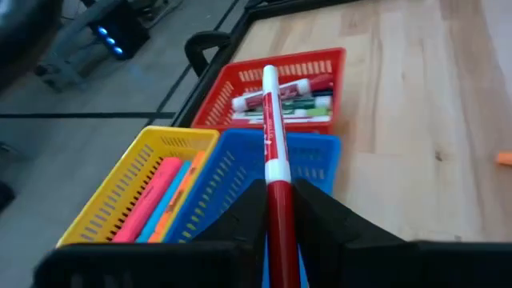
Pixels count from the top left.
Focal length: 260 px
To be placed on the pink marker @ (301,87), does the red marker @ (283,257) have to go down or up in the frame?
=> up
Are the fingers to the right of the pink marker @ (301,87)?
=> no
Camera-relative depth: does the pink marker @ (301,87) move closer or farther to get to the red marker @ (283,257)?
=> closer
